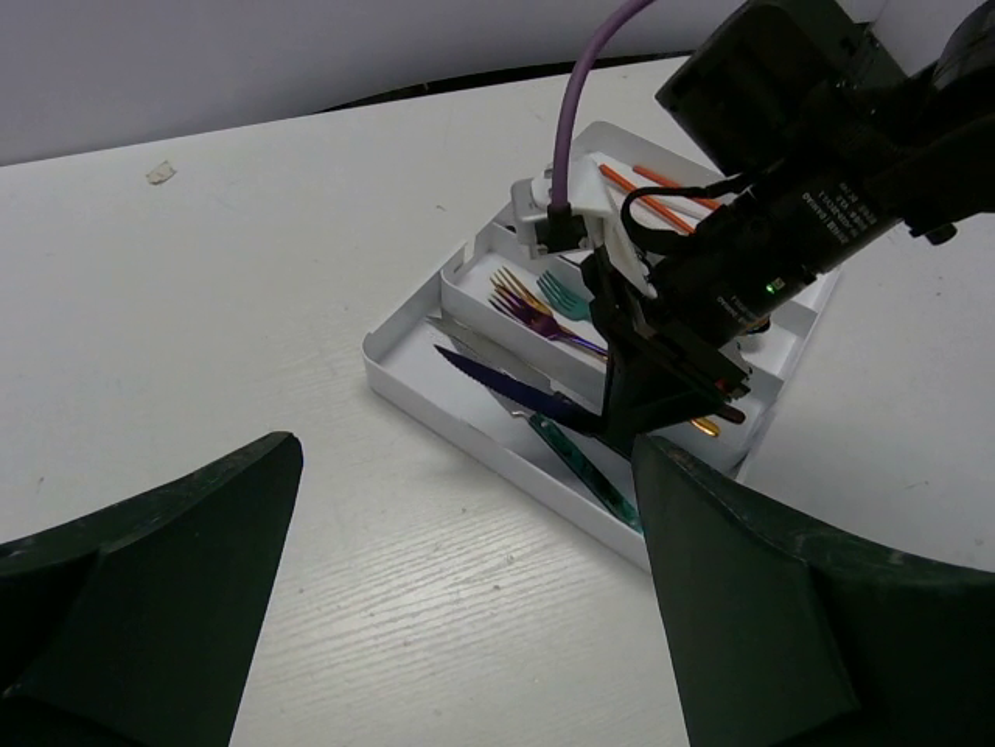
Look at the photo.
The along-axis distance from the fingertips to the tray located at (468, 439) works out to 6.1 inches.
